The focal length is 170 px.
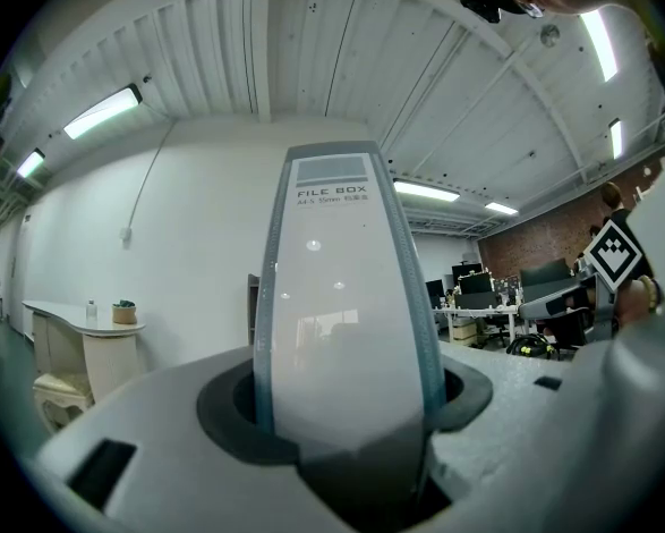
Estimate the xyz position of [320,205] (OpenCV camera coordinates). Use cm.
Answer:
(-0.7, -3.2, 8.8)

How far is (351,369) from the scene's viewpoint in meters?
0.063

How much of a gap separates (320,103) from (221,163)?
1027 millimetres

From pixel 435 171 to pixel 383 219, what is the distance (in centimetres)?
290.0

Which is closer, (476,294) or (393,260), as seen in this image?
(393,260)

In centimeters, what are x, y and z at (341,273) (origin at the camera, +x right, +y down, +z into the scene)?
(0.4, 0.3, 7.6)

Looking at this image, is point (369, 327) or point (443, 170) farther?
point (443, 170)

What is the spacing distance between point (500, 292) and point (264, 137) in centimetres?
335.7

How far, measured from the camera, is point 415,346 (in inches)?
2.48

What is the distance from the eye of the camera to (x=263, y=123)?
1166 millimetres

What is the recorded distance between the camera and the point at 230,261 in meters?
0.938

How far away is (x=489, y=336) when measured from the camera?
7.884 ft

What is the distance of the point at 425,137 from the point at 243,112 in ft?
6.485

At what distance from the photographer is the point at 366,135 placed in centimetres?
134.0

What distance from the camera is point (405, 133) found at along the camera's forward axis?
149.7 centimetres

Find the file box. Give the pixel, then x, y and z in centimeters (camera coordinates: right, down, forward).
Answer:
(344, 287), at (0.5, 0.9, 7.4)

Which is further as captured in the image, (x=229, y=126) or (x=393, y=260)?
(x=229, y=126)

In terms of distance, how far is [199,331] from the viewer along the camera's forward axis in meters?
0.831
